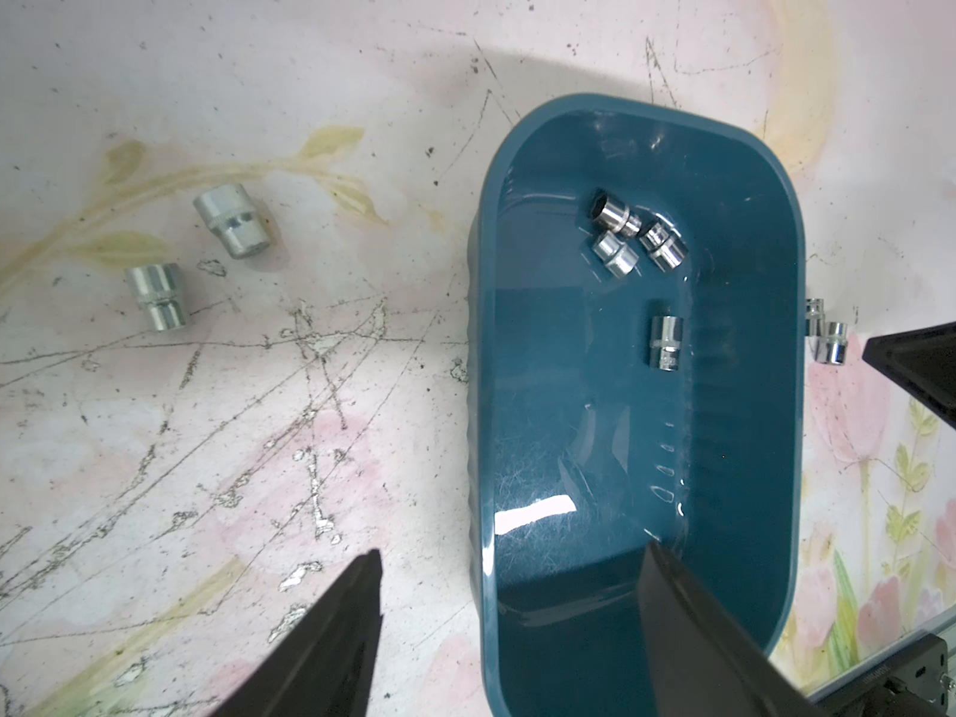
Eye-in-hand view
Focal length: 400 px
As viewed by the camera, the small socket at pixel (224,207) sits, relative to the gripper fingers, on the left.
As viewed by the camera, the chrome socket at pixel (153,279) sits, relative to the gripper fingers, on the left.
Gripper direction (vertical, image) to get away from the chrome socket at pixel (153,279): down.
